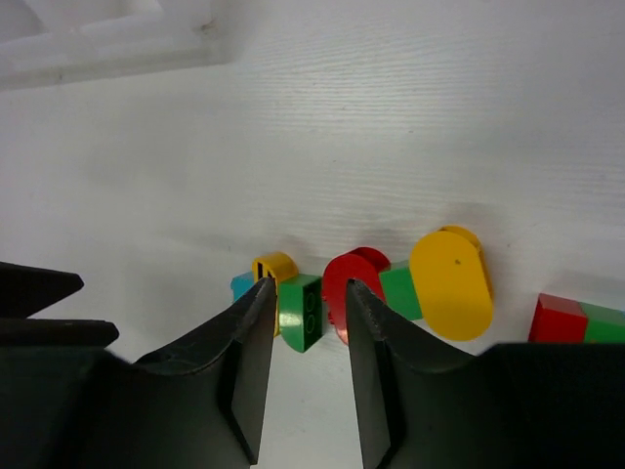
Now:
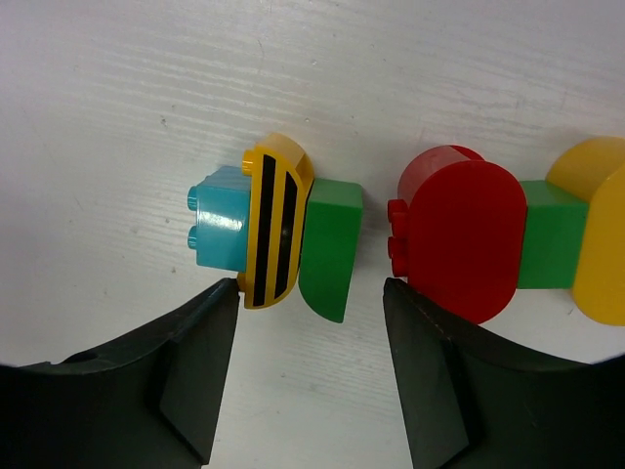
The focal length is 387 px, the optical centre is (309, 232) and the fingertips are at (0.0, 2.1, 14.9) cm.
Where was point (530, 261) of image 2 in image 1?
[392, 304]
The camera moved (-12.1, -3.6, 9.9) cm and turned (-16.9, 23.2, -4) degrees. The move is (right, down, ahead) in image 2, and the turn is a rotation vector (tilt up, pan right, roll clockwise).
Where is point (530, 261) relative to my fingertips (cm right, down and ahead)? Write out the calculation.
In image 1: (392, 304)
Lens distortion: small
With the camera's turn undone = (392, 304) rotated by (16.9, -23.2, 4) degrees = (231, 187)
Shift in x = 231 - 530 = -299 px
Pixels from centre = 231 - 309 = -78 px
Depth = (focal length * move right - pixels from centre * move ahead) / shift = (387 * (-12.1) - (-78) * 9.9) / (-299) = (-4682.7 - (-772.2)) / (-299) = -3910.5 / (-299) = 13.1 cm
Right of the camera = (x - centre x) * depth / focal length = (530 - 309) * 13.1 / 387 = 7.5 cm
Down from the camera = (y - centre y) * depth / focal length = (261 - 232) * 13.1 / 387 = 1.0 cm
Offset = (right, down, depth) - fingertips = (7.5, 1.0, 13.1) - (0.0, 2.1, 14.9) = (7.5, -1.1, -1.8) cm
Would closing now pinch that exact spot? no
